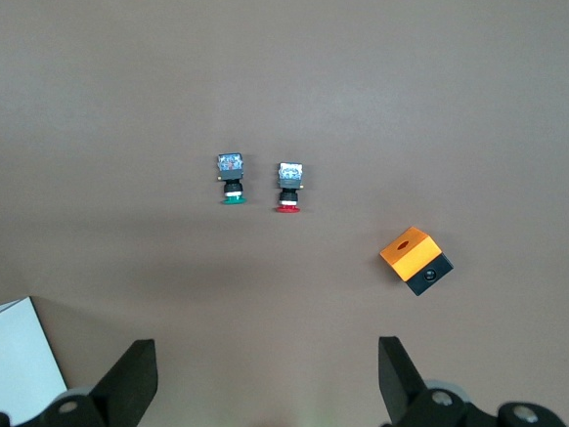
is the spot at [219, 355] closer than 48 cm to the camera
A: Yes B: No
B
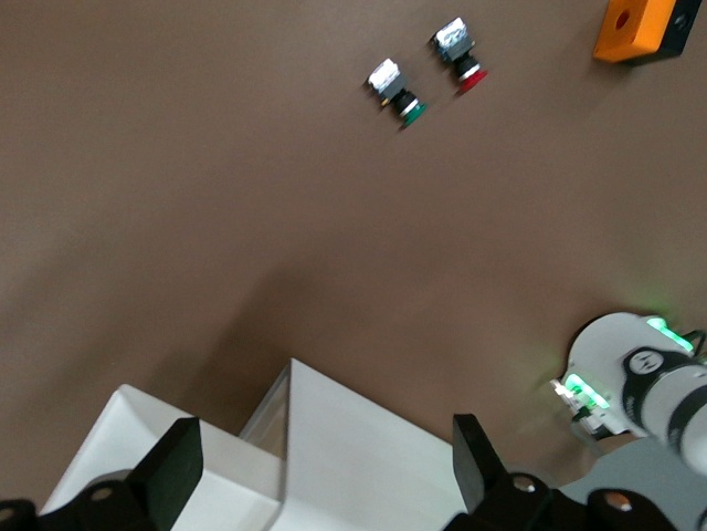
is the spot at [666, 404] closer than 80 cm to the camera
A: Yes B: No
A
